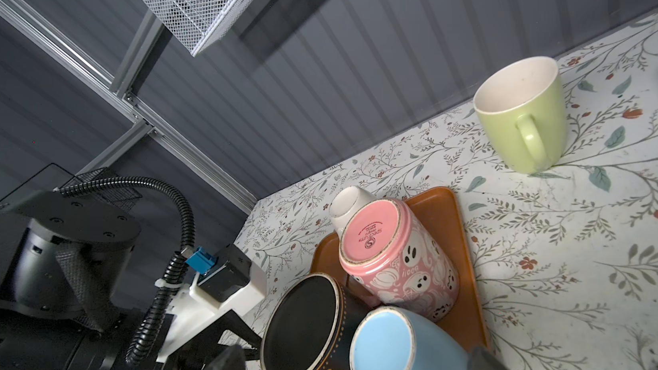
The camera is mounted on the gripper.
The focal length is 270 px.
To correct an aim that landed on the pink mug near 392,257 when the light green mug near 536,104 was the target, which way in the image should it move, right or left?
right
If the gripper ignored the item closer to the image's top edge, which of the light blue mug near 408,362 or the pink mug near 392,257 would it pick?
the light blue mug
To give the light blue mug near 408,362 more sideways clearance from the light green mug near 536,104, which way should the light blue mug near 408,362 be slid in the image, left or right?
left
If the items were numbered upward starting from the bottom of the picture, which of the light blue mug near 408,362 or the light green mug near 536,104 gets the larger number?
the light green mug
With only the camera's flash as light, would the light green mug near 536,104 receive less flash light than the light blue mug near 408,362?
yes
